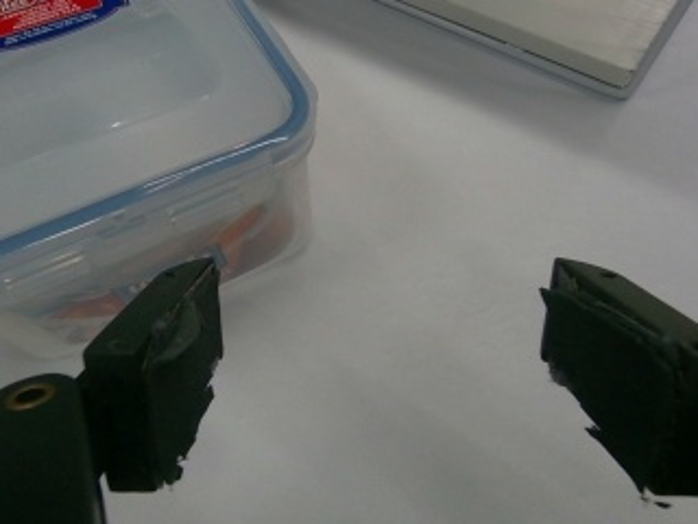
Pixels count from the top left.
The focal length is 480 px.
Along the camera's viewing axis, the spot at pixel [594, 101] is 23.1 centimetres out.
The camera is separated from the spot at pixel [404, 442] by 15.7 centimetres.
The depth gap between the spot at pixel [193, 293] and the farther spot at pixel [568, 201] is 11.6 centimetres.
